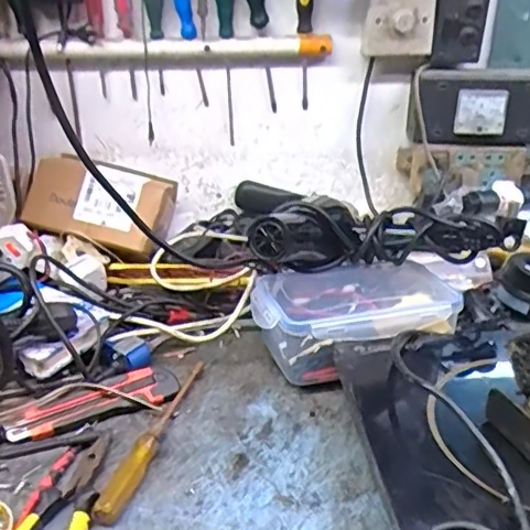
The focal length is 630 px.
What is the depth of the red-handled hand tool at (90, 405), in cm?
60.1
